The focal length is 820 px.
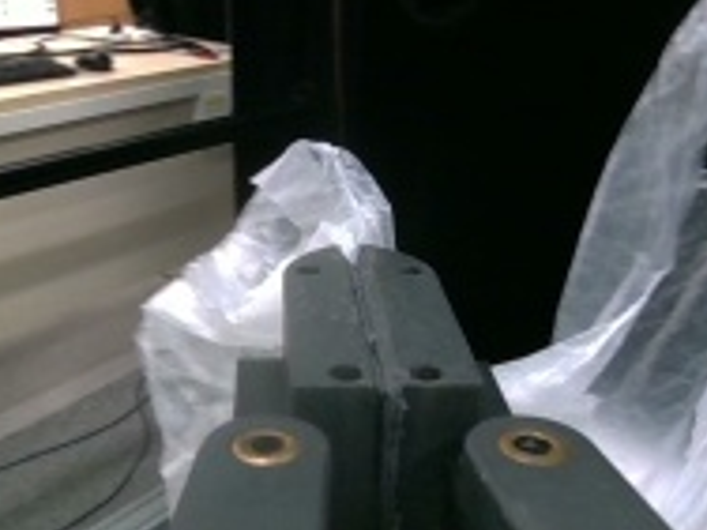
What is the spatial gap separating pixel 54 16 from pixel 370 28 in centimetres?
71.7

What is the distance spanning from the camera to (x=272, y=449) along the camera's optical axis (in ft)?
0.23

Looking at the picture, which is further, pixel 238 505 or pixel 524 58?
pixel 524 58

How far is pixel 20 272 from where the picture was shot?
1.61 meters

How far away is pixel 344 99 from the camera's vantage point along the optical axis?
1.55m

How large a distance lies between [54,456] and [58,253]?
1.409ft

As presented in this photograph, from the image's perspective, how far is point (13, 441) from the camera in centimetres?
169.4

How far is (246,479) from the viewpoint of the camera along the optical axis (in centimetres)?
6.5

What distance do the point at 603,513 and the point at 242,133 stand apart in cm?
139.9

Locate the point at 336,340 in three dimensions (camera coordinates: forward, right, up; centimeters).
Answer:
(8.8, -0.2, -0.8)

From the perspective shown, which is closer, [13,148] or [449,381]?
[449,381]

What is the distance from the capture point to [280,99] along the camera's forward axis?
1.53 m

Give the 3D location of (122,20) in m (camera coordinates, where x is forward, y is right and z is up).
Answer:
(2.292, -0.671, 0.706)

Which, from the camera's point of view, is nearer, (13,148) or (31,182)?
(31,182)

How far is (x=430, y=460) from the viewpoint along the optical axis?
0.08m

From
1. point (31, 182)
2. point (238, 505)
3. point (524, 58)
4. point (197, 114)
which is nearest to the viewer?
point (238, 505)

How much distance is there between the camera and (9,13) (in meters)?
1.65

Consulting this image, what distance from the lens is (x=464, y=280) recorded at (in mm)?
1660

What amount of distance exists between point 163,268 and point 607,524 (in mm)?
1954

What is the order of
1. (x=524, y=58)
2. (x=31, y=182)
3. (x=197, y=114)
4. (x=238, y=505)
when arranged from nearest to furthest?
(x=238, y=505)
(x=31, y=182)
(x=524, y=58)
(x=197, y=114)

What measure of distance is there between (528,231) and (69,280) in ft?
3.15

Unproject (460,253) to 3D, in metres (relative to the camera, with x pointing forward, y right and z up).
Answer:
(1.650, 0.207, 0.022)

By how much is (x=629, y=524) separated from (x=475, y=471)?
0.01 metres
